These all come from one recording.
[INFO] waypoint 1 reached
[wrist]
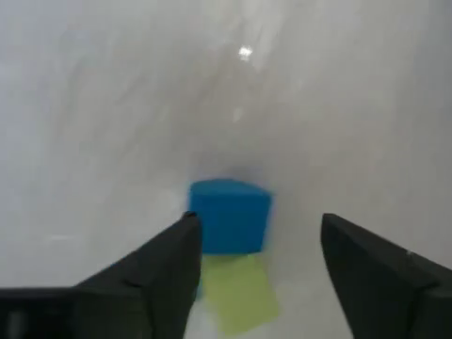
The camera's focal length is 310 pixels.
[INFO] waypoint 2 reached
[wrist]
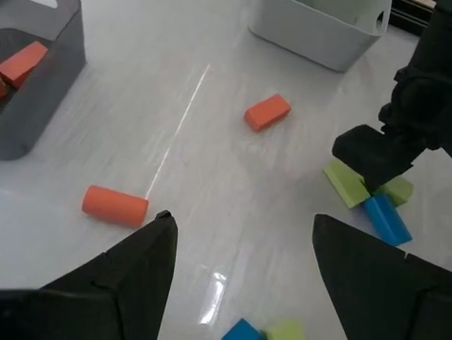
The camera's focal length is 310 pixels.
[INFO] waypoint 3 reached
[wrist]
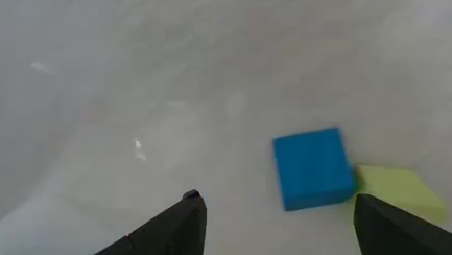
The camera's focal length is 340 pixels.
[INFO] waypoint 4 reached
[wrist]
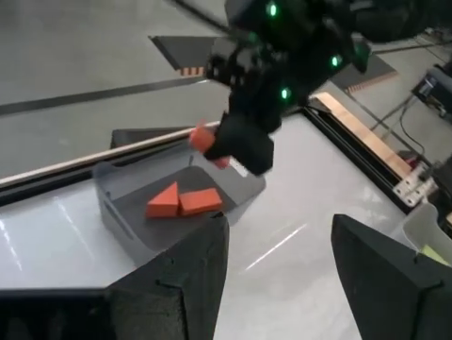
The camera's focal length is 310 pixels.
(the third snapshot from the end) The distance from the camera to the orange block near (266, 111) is 410 mm.
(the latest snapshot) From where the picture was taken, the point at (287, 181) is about 569 mm away.
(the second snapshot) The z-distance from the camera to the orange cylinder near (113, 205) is 303 mm.
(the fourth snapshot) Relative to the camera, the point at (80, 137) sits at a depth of 1601 mm.
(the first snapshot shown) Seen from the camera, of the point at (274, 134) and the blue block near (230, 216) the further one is the point at (274, 134).
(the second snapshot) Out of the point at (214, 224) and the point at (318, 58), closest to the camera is the point at (214, 224).
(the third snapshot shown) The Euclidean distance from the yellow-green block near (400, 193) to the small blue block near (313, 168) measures 38 mm.
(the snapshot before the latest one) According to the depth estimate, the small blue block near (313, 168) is 138 mm from the camera.
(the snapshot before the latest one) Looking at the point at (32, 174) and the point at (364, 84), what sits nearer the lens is the point at (364, 84).
